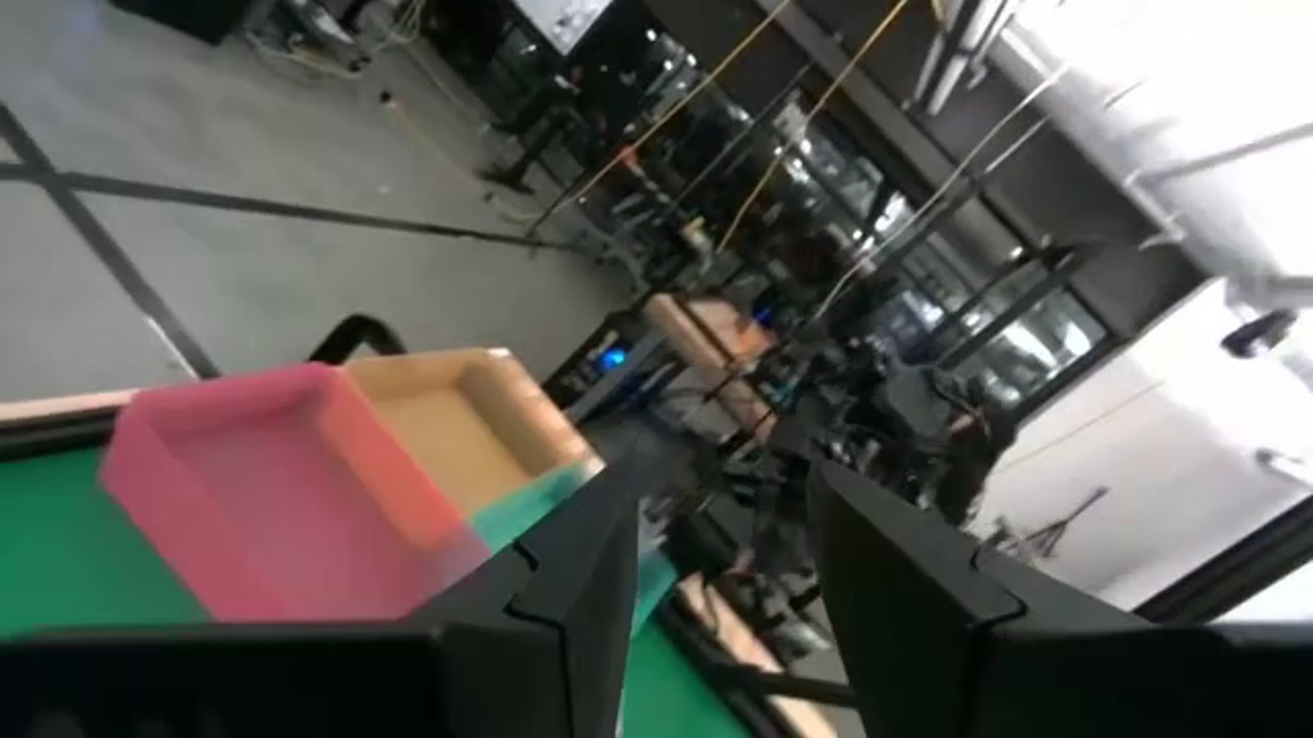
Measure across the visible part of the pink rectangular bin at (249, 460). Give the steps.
Actual span ~ 19.8 cm
Opposite edges: (185, 580), (378, 421)
Span in pixels = sqrt((378 - 185)**2 + (580 - 421)**2) = 250 px
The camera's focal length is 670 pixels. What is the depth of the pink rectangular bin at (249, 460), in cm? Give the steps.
Distance from the camera = focal length * actual span / span in pixels = 670 * 19.8 / 250 = 53.1 cm
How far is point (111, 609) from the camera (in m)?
0.39
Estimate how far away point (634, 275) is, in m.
5.20
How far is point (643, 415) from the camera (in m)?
2.99
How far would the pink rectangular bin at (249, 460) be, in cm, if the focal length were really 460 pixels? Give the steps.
Distance from the camera = focal length * actual span / span in pixels = 460 * 19.8 / 250 = 36.4 cm
